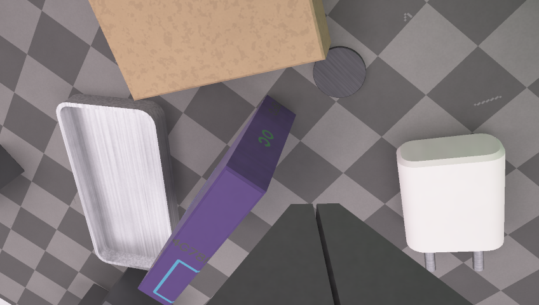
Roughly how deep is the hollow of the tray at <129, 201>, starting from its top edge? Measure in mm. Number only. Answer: 8
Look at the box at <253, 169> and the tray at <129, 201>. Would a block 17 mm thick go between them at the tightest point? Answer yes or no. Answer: No
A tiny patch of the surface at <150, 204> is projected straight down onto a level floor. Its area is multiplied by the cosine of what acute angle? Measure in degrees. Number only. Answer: 0
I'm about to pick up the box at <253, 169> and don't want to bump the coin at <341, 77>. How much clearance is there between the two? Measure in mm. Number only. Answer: 15
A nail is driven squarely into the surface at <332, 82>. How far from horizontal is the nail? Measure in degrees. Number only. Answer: 90
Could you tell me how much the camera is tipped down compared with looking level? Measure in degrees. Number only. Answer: 57
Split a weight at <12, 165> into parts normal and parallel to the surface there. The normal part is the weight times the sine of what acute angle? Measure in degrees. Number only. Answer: 0
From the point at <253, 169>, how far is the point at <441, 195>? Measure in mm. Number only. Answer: 73
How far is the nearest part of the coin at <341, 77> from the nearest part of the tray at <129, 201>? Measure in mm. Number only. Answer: 69
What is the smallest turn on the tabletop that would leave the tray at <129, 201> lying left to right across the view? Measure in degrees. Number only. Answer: 90
